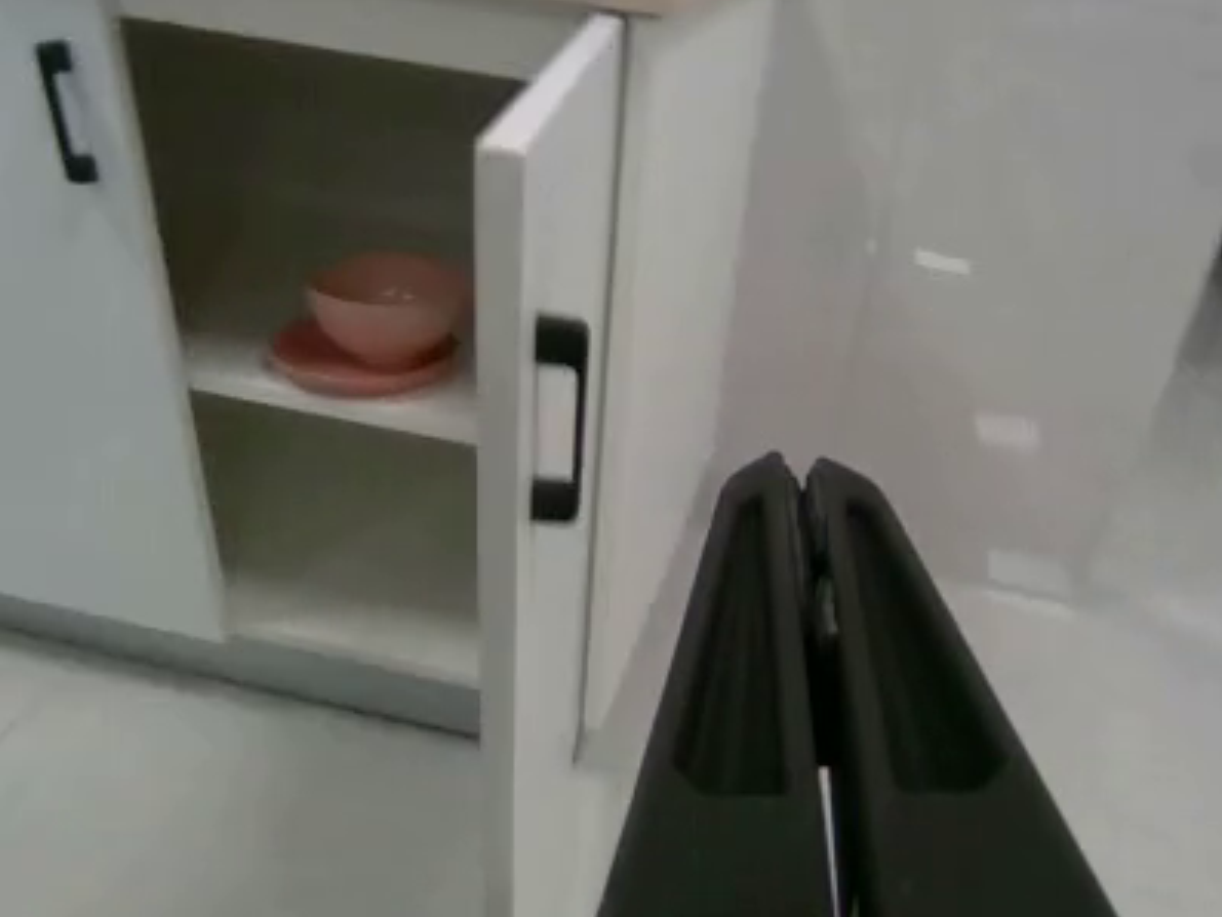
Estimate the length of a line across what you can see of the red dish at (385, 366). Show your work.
Actual size: about 16.6 cm
Edge pixels: (272, 350), (449, 376)
Size in pixels = sqrt((449 - 272)^2 + (376 - 350)^2) = 179 px
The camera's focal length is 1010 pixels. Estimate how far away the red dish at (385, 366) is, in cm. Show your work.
Depth = focal length * actual size / size in pixels = 1010 * 16.6 / 179 = 93.7 cm
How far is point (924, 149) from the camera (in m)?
1.242
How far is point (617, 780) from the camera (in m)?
1.053
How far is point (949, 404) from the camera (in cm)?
141.2
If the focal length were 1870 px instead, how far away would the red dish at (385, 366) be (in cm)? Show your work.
Depth = focal length * actual size / size in pixels = 1870 * 16.6 / 179 = 173.4 cm
